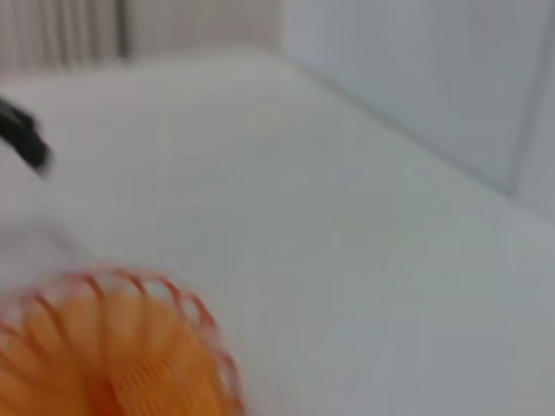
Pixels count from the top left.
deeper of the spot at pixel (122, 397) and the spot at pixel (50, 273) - the spot at pixel (50, 273)
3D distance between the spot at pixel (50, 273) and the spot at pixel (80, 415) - 6 inches
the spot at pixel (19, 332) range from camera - 18 inches
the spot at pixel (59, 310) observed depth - 19 inches
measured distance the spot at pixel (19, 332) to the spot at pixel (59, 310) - 1 inch
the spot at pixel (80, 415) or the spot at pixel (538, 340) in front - the spot at pixel (80, 415)
